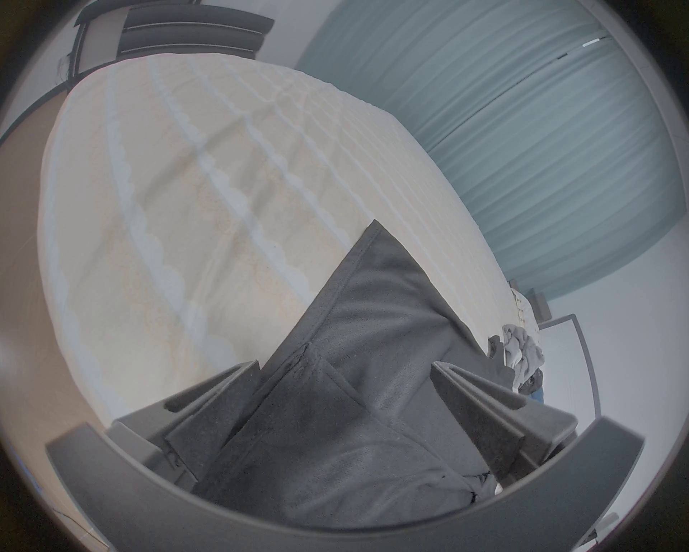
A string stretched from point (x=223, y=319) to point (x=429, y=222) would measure 16.7 in.
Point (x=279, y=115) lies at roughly 8.6 in from the camera.
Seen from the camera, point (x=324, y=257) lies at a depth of 6.8 in.
